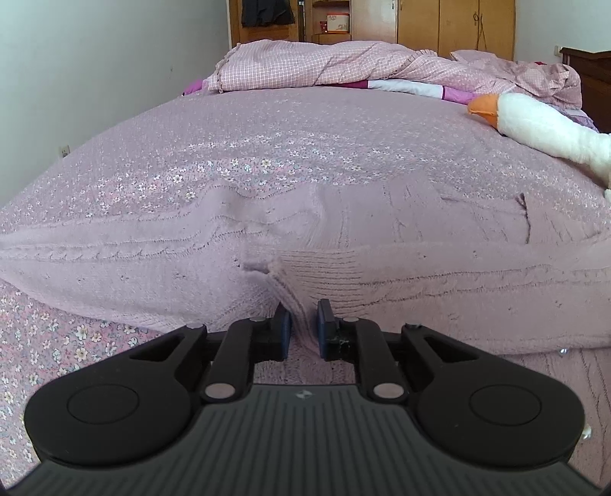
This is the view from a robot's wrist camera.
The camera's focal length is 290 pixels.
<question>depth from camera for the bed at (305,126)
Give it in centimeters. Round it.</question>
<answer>49 centimeters</answer>
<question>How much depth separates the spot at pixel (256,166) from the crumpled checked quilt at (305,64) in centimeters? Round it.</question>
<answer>53 centimeters</answer>
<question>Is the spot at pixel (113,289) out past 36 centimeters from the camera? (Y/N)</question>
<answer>N</answer>
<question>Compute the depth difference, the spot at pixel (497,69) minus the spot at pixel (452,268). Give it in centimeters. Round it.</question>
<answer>73 centimeters</answer>
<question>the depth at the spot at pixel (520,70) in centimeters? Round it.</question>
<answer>83 centimeters</answer>
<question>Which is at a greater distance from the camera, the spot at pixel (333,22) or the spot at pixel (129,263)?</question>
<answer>the spot at pixel (333,22)</answer>
